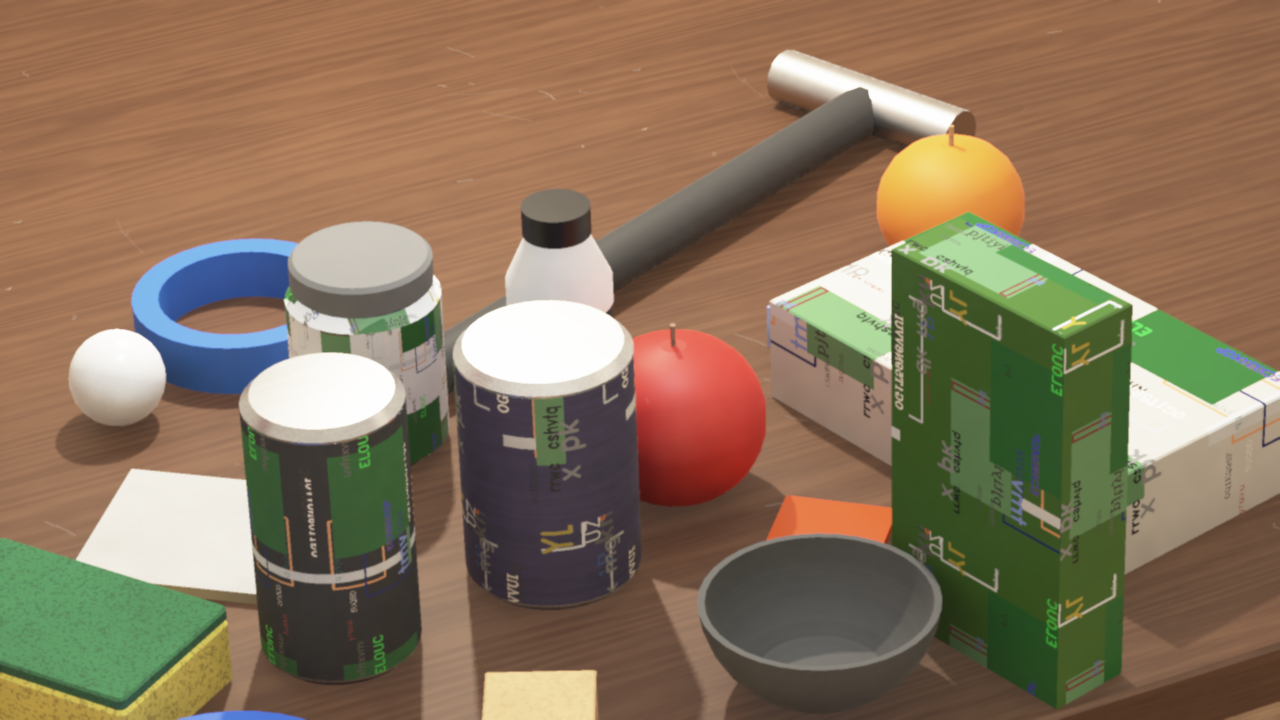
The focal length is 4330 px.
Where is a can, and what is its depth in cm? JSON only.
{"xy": [331, 517], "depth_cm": 170.5}
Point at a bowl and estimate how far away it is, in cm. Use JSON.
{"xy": [819, 619], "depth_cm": 176.6}
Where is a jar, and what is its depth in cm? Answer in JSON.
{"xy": [375, 314], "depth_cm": 184.3}
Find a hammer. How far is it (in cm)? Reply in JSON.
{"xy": [767, 164], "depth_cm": 207.4}
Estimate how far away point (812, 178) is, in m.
2.107
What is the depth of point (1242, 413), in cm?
181.3
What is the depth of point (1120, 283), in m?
2.010
